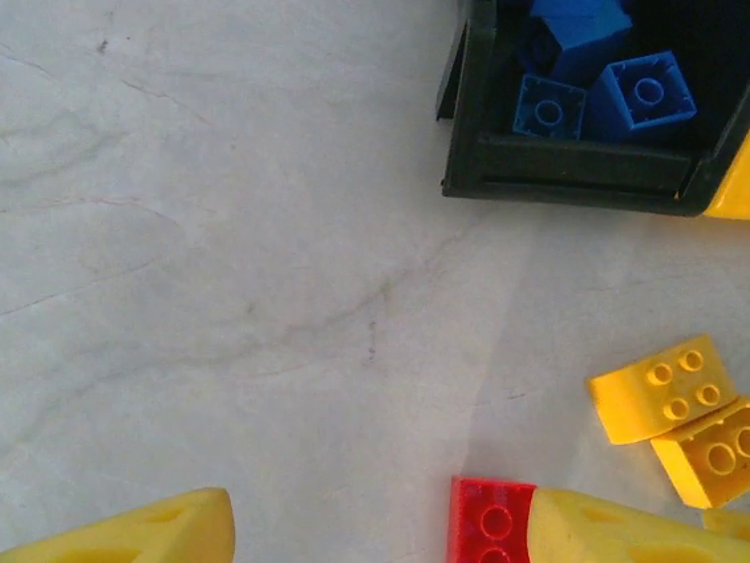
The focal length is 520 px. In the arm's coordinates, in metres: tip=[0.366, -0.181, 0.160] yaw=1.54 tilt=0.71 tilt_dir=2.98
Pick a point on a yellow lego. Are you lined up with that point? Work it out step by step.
Yellow lego: at (681, 384)
Where the gripper would land if it went straight down: (346, 481)
Gap right in the image ≈ 0.146 m
Gap up in the image ≈ 0.039 m
Image right, in the arm's axes = (cos(yaw), sin(yaw)) = (cos(1.54), sin(1.54)) = (0.031, 1.000)
Image up, in the arm's axes = (-sin(yaw), cos(yaw)) = (-1.000, 0.031)
Move = gap right × image right + gap up × image up = 0.146 × (0.031, 1.000) + 0.039 × (-1.000, 0.031) = (-0.034, 0.147) m
New position = tip + move = (0.366, -0.181) + (-0.034, 0.147) = (0.332, -0.034) m
Length of the move = √((-0.034)² + 0.147²) = 0.151 m
Lined up (within 0.02 m)? 0.151 ≥ 0.02, so no
